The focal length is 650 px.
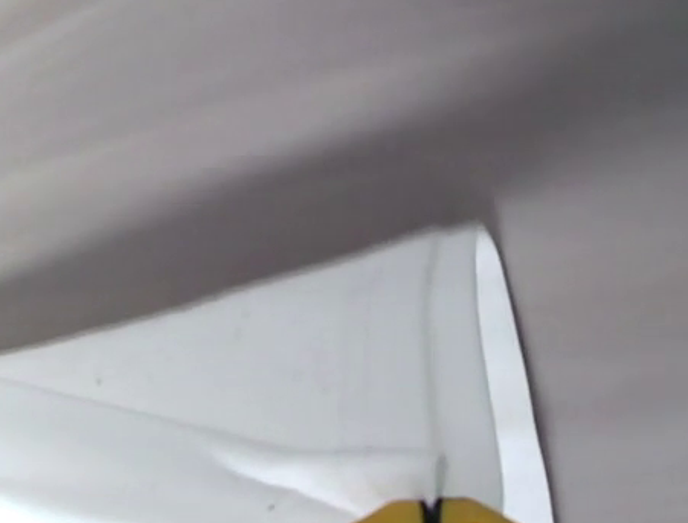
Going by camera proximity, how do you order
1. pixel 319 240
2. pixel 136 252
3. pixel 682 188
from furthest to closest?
pixel 136 252 > pixel 319 240 > pixel 682 188

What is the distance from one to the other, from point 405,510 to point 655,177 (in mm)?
115

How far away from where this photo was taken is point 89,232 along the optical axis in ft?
0.753

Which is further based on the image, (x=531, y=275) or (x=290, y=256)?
(x=290, y=256)

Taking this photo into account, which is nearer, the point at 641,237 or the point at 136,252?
the point at 641,237

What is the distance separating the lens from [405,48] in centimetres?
17.3

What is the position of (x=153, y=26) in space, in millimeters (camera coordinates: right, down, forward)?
(-68, -78, 204)

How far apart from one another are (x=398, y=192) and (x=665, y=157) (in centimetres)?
7.5

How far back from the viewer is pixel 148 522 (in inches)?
9.31

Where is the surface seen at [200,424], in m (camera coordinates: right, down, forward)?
(-0.053, 0.059, 0.224)

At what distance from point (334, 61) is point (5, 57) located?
159 mm

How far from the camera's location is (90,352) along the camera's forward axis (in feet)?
0.788

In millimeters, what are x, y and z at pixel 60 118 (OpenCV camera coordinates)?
(-113, -52, 227)

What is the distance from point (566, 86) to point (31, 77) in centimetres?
20.5

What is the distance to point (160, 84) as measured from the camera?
0.206m

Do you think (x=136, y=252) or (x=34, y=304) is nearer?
(x=136, y=252)

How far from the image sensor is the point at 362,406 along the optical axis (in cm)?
19.5

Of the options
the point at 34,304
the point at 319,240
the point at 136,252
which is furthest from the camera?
the point at 34,304

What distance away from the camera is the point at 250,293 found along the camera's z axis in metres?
0.206

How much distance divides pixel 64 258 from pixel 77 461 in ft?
0.301

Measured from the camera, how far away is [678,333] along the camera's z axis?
15.8 centimetres

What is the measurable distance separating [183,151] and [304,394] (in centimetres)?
8.7

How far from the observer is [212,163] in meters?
0.203
